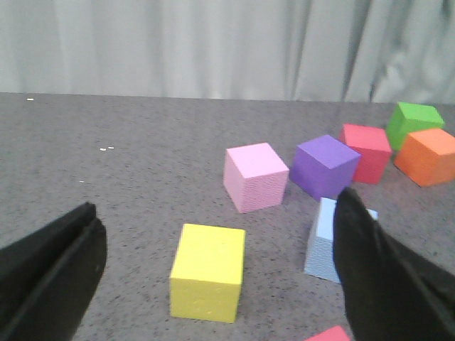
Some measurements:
Q: How much is the width of the yellow cube at (x=207, y=269)? Use centimeters.
A: 6.0
